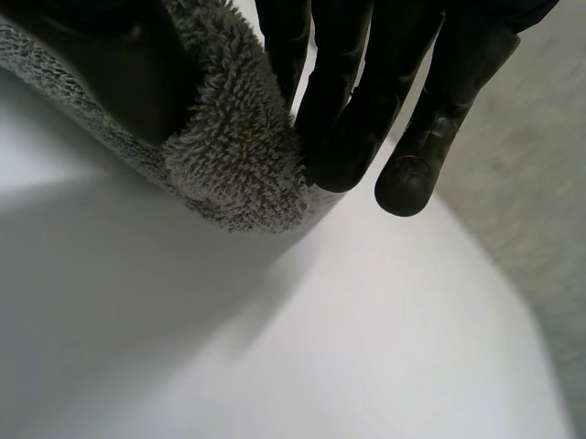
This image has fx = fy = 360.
Prompt: Please report the distance between the lens and point (245,388). Answer in centimetres.
Response: Approximately 14.4 cm

Prompt: Give me the range from the camera to point (509,298). Answer in centimetres.
Response: Approximately 55.9 cm

Prompt: How far away does point (155,425) sit from the point where this was shot, in centimetres?
Response: Approximately 11.4 cm

Prompt: Estimate the distance from the camera to point (492,348). Answer in centimetres.
Response: Approximately 36.4 cm

Prompt: Estimate the camera's range to point (426,419). Answer in centimetres.
Response: Approximately 21.3 cm

